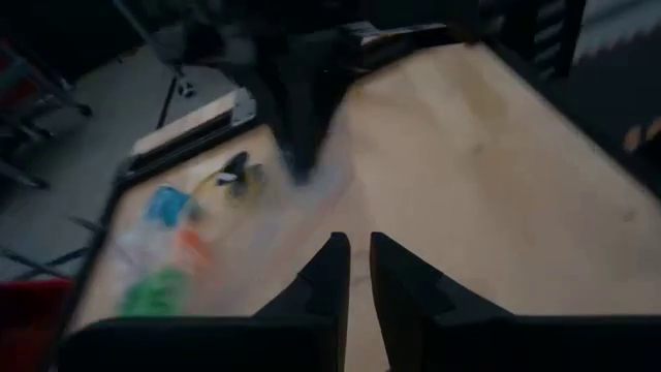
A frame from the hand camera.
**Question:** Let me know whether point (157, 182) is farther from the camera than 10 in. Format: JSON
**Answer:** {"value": true}

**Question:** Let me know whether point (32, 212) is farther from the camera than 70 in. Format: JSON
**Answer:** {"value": true}

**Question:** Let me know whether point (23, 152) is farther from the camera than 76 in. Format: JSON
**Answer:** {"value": true}

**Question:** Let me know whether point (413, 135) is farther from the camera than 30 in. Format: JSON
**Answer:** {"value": false}

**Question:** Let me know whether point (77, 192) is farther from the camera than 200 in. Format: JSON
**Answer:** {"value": false}

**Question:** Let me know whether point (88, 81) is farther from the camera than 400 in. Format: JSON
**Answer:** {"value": false}

